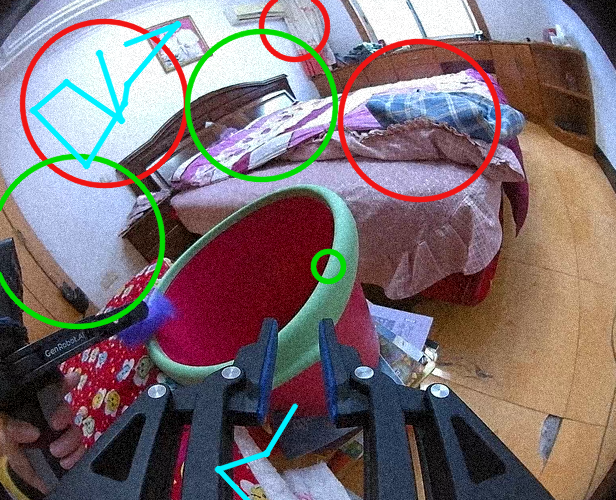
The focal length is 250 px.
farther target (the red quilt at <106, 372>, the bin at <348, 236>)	the red quilt
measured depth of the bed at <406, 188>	44.9cm
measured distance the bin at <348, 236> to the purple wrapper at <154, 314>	18.9cm
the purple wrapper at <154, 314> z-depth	19.5cm
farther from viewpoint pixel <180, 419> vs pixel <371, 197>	pixel <371, 197>
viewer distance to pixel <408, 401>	6.7cm
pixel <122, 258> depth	163.7cm
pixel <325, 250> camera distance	29.7cm
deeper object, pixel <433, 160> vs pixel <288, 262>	pixel <433, 160>
